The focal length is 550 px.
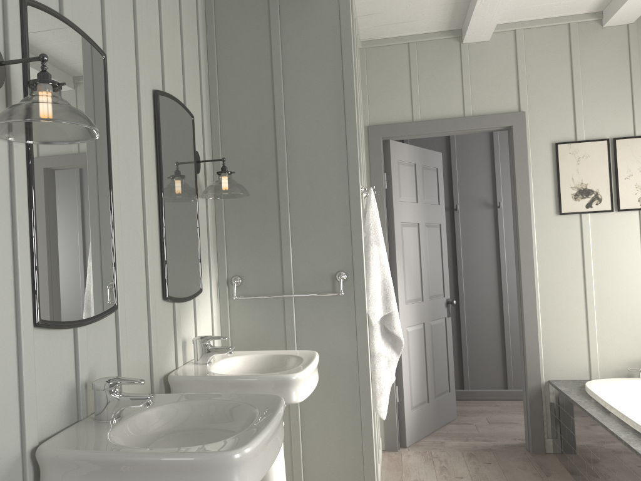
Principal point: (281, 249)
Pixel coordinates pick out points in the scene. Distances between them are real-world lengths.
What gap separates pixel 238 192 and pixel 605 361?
102 inches

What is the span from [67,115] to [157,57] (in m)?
1.18

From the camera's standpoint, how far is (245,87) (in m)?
2.89

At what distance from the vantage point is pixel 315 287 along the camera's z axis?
9.21ft

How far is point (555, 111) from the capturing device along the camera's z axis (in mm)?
3547

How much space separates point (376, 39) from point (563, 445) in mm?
2828

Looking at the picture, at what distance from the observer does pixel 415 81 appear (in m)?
3.71

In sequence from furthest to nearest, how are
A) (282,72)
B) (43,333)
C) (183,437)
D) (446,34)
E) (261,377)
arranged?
(446,34)
(282,72)
(261,377)
(183,437)
(43,333)

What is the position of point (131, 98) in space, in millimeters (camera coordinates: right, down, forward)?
(-543, -545, 2003)

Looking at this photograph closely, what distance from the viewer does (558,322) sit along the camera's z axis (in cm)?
354

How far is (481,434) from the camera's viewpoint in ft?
13.0

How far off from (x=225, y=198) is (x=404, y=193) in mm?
1632

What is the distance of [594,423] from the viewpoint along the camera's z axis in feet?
9.01

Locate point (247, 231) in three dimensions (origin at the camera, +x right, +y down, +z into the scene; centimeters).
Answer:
(-18, -9, 288)

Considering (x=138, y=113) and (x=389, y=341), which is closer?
(x=138, y=113)

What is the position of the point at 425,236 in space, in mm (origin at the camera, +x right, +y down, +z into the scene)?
(1077, -95, 4131)

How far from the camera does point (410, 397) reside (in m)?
3.82

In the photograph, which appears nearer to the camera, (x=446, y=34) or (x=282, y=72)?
(x=282, y=72)

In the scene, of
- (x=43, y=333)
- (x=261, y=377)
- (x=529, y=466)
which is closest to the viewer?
(x=43, y=333)

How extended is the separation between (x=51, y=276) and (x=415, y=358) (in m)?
3.00

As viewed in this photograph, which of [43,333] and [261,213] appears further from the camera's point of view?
[261,213]

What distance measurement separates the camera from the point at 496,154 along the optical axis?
484 cm

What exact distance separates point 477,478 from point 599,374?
3.48ft
